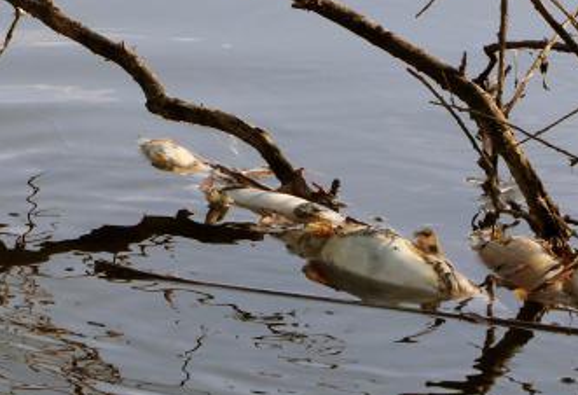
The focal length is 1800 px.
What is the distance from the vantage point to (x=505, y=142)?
394cm

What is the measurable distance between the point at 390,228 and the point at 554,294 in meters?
0.49

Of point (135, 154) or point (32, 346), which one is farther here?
point (135, 154)

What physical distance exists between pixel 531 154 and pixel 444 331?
1.18m

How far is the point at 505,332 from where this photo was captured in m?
3.53

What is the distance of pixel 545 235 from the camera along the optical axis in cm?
400

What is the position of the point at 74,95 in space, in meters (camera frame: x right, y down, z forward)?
(-0.57, -0.27, 4.79)

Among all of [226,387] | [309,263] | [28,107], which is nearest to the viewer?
[226,387]

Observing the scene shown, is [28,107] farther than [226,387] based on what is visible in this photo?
Yes

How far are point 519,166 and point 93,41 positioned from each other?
103cm

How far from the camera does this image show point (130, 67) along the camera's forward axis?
13.9ft

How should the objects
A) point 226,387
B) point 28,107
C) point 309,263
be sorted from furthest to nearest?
point 28,107, point 309,263, point 226,387

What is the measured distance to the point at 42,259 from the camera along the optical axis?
377 cm

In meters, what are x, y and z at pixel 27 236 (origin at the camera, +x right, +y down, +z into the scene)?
(-0.57, 0.09, 3.90)

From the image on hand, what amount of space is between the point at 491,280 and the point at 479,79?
21.5 inches

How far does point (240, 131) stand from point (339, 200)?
0.29m

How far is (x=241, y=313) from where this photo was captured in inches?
139

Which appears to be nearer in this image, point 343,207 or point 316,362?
point 316,362

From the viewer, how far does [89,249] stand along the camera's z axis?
3853 mm

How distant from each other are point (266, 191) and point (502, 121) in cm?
60

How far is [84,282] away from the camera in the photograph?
12.0 feet

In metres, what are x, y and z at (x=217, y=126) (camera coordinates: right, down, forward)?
(-0.17, -0.17, 4.33)

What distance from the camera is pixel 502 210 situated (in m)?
4.15
